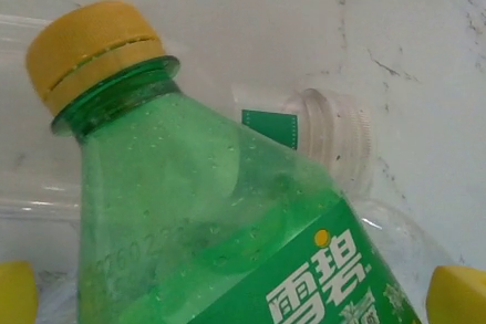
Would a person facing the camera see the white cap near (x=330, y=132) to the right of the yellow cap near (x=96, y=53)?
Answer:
No.
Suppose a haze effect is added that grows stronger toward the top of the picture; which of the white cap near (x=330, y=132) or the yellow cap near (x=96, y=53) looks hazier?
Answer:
The yellow cap.
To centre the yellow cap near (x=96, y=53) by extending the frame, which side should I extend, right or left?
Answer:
Left.
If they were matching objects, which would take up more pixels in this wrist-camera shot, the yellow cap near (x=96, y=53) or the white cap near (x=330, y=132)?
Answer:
The yellow cap.
